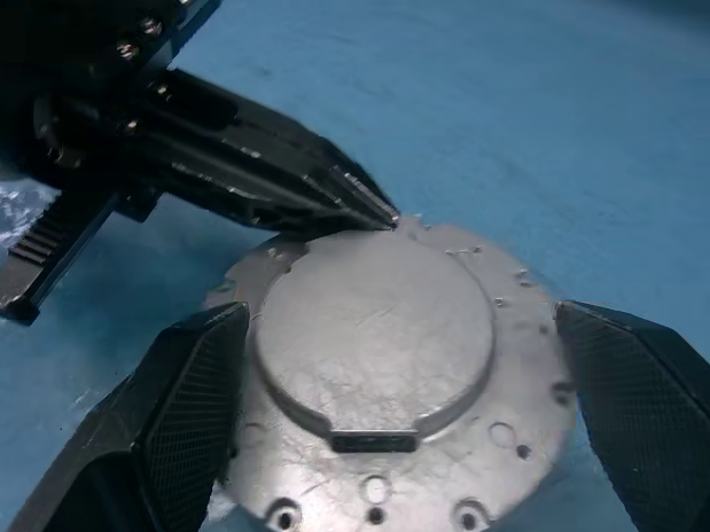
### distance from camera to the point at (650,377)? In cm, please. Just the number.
6.9

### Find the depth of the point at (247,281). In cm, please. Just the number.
11.1

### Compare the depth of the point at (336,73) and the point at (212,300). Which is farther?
point at (336,73)

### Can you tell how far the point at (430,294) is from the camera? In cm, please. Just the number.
10.8

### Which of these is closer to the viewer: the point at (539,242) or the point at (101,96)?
point at (101,96)

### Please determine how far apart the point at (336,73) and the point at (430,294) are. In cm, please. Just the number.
22.8

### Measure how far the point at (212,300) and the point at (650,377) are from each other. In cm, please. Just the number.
9.1

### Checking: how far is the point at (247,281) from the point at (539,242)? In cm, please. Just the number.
14.1

